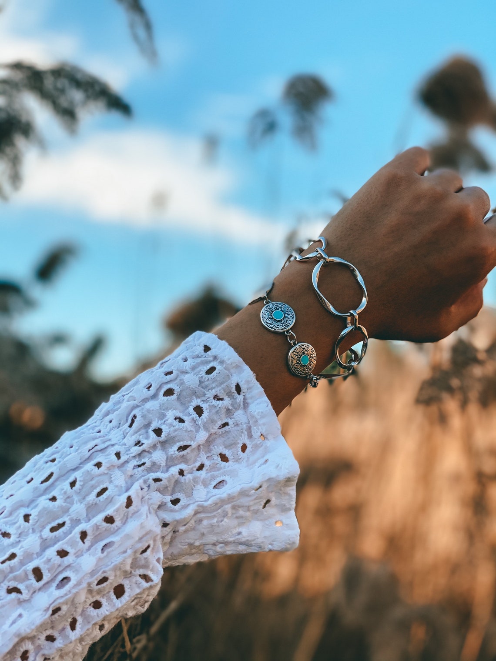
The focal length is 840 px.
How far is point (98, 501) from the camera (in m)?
0.360
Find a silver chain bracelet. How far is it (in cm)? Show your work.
Location: (288, 317)
Edges: (311, 242), (316, 385)
Size in pixels = √((316 − 311)² + (385 − 242)²) = 143 px
Actual size ≈ 6.6 cm
Distance from the camera = focal length × actual size / size in pixels = 840 × 6.6 / 143 = 38.8 cm
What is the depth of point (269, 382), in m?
0.384
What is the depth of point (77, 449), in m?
0.374
